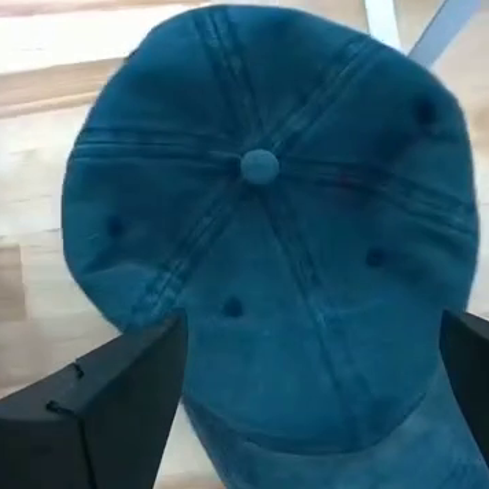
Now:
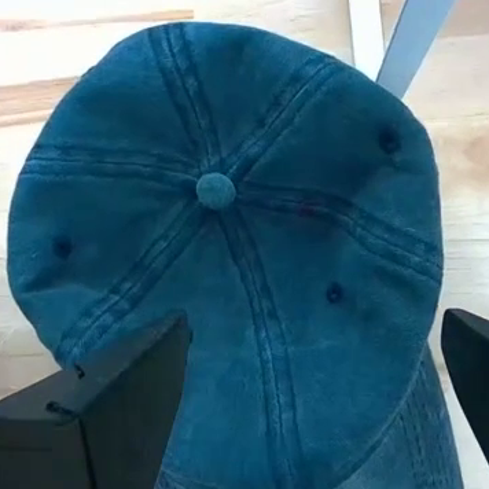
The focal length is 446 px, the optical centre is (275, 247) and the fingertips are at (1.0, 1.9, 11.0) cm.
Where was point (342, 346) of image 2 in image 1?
[391, 304]
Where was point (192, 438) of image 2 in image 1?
[260, 395]
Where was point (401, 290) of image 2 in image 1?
[446, 249]
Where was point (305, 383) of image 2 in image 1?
[360, 340]
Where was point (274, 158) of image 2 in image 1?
[316, 134]
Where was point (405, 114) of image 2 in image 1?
[441, 88]
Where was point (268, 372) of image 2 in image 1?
[323, 332]
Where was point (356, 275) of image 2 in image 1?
[400, 239]
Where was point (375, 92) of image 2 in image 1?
[414, 68]
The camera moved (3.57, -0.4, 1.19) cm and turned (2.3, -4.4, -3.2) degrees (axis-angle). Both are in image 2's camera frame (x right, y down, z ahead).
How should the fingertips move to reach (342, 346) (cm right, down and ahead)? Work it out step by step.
Same point in image 1: (391, 304)
Lens distortion: small
Corrected for the turn = (391, 304) rotated by (-2.3, 4.4, 3.2) degrees = (425, 331)
Parallax in x = 425 - 342 = 83 px
Pixels from centre = 425 - 275 = 150 px
Depth = (focal length * move right - pixels from centre * move ahead) / parallax = (446 * 3.57 - 150 * 1.19) / 83 = (1592.22 - 178.5) / 83 = 1413.72 / 83 = 17.0 cm
Right of the camera = (x - centre x) * depth / focal length = (342 - 275) * 17.0 / 446 = 2.6 cm
Down from the camera = (y - centre y) * depth / focal length = (346 - 247) * 17.0 / 446 = 3.8 cm
From the fingertips = (right, down, depth) - fingertips = (2.6, 3.8, 17.0) - (1.0, 1.9, 11.0) = (1.6, 1.9, 6.0) cm
Between the fingers? no
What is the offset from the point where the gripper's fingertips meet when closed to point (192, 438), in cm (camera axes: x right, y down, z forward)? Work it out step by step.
Same point in image 1: (260, 395)
Lens distortion: small
Corrected for the turn = (260, 395) rotated by (-2.3, 4.4, 3.2) degrees = (285, 415)
Parallax in x = 285 - 192 = 93 px
Pixels from centre = 285 - 275 = 10 px
Depth = (focal length * move right - pixels from centre * move ahead) / parallax = (446 * 3.57 - 10 * 1.19) / 93 = (1592.22 - 11.9) / 93 = 1580.32 / 93 = 17.0 cm
Right of the camera = (x - centre x) * depth / focal length = (192 - 275) * 17.0 / 446 = -3.2 cm
Down from the camera = (y - centre y) * depth / focal length = (438 - 247) * 17.0 / 446 = 7.3 cm
From the fingertips = (right, down, depth) - fingertips = (-3.2, 7.3, 17.0) - (1.0, 1.9, 11.0) = (-4.2, 5.4, 6.0) cm
Between the fingers? no
